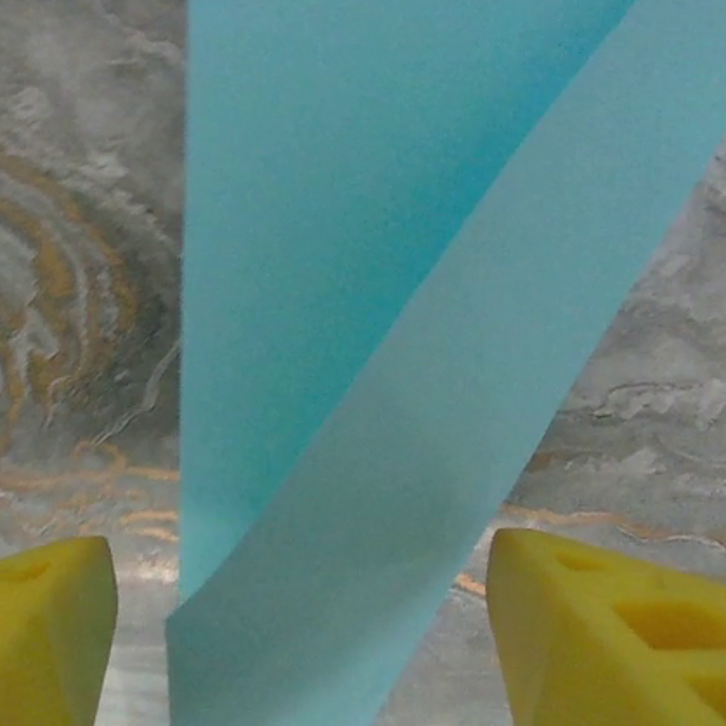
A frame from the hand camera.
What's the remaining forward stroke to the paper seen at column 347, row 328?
Roughly 2.4 cm ahead of the tips.
